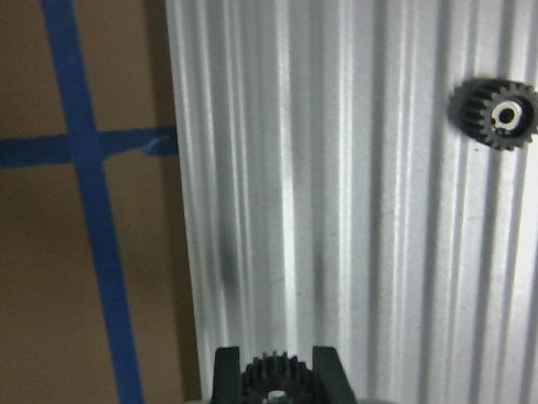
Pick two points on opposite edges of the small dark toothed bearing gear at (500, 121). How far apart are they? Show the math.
Physical size ≈ 2.2 cm
Edge pixels: (496, 148), (508, 80)
Size in the image = √((508 - 496)² + (148 - 80)²) = 69 px
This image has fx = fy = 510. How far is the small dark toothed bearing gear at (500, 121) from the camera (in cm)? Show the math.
Distance = focal length × physical size / size in the image = 510 × 2.2 / 69 = 16.3 cm
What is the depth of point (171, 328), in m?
0.197
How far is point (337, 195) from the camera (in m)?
0.182
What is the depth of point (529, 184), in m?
0.181
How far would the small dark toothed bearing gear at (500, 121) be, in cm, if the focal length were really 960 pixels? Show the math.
Distance = focal length × physical size / size in the image = 960 × 2.2 / 69 = 30.6 cm
